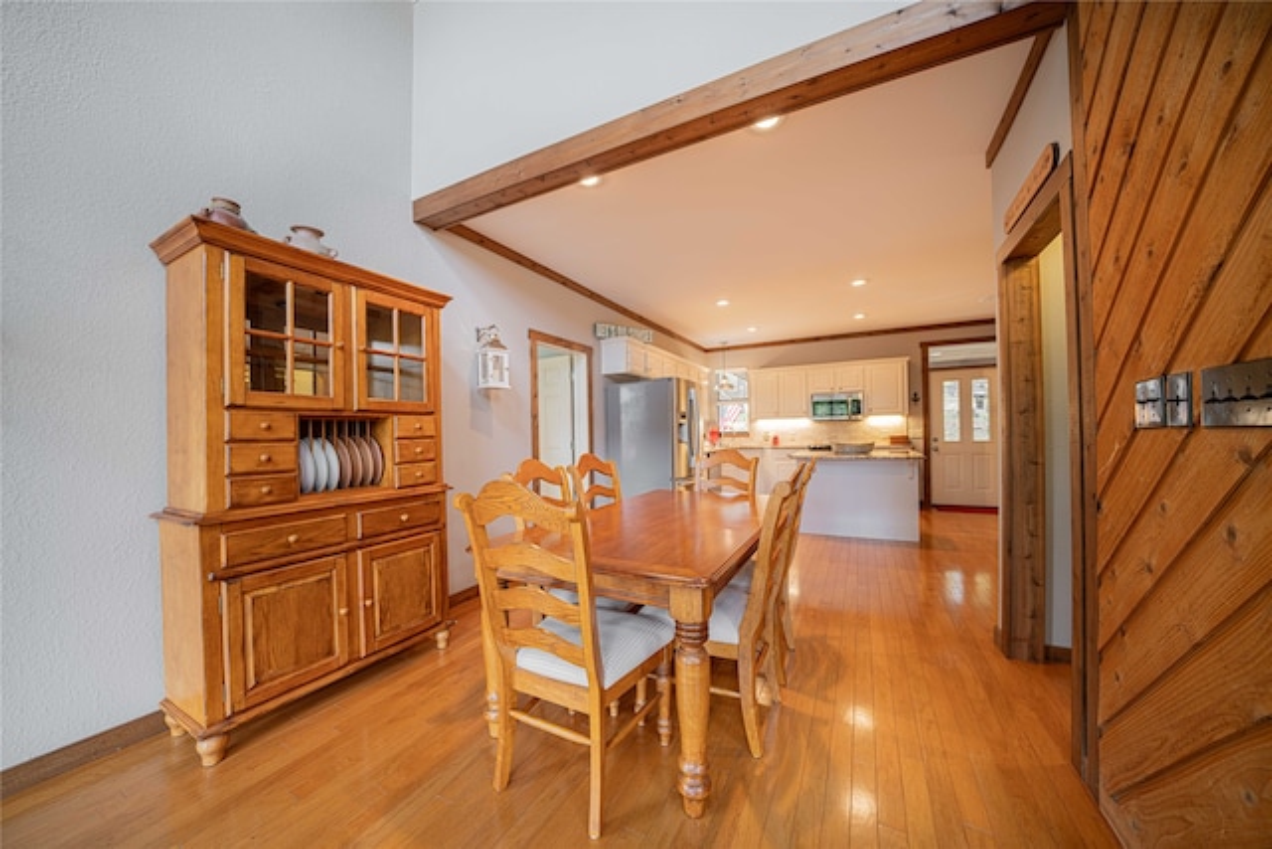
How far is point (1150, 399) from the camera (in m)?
1.121
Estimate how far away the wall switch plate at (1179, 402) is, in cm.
102.4
